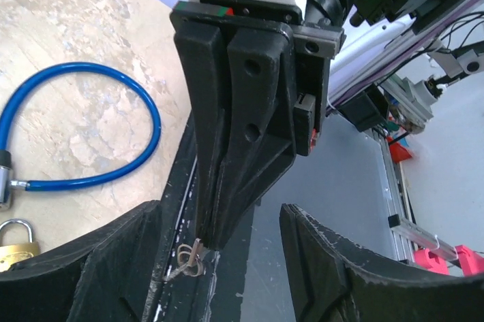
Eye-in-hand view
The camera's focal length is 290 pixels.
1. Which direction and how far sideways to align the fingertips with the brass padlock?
Left 202 mm
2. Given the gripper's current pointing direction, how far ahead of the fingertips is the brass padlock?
About 34 mm
